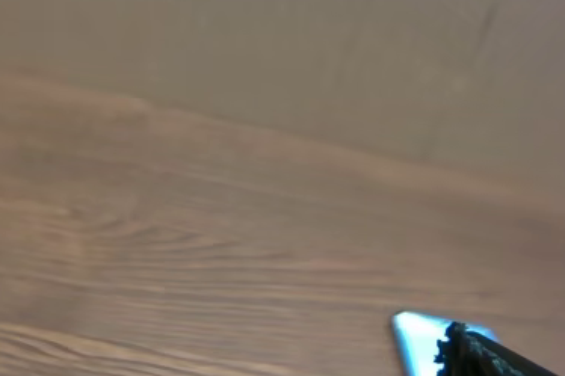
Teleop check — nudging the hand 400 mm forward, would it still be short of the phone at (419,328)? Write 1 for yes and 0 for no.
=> 0
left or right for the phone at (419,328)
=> Right
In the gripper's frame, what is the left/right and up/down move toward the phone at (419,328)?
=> Right: 149 mm, down: 183 mm
